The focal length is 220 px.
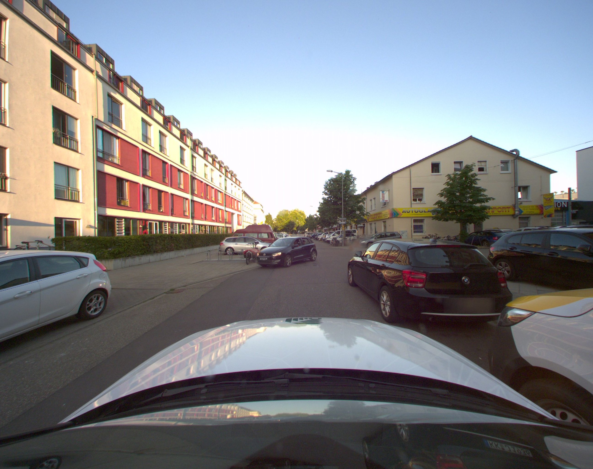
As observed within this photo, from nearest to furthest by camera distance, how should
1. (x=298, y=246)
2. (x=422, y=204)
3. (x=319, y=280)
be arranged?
(x=319, y=280) → (x=298, y=246) → (x=422, y=204)

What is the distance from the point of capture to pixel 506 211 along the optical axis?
982 inches

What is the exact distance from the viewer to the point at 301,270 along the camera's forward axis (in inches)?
364

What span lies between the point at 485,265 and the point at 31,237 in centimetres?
2084

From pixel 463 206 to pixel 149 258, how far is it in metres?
24.5

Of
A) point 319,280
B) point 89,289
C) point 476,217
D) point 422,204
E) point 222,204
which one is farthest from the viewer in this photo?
point 222,204

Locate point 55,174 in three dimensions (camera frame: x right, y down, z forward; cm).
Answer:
(-1590, -374, 1440)

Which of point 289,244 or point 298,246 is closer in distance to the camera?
point 298,246

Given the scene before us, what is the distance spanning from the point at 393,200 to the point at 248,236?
55.4ft

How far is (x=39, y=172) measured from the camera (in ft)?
43.9

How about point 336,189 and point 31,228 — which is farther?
point 336,189

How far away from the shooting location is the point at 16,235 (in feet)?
40.2

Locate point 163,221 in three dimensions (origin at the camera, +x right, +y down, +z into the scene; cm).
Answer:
(-1587, -136, 2564)

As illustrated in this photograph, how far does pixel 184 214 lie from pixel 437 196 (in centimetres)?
3201

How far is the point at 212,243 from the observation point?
2265cm

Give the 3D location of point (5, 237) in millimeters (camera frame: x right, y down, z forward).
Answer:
(-15940, 232, 11992)

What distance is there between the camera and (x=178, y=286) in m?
7.47

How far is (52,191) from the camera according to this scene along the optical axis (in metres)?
14.1

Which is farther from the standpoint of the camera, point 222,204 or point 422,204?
point 222,204

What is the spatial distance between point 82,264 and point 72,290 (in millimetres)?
538

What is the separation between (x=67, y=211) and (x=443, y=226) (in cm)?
3345

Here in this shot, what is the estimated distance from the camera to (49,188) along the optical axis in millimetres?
13938

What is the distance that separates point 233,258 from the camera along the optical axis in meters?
14.8
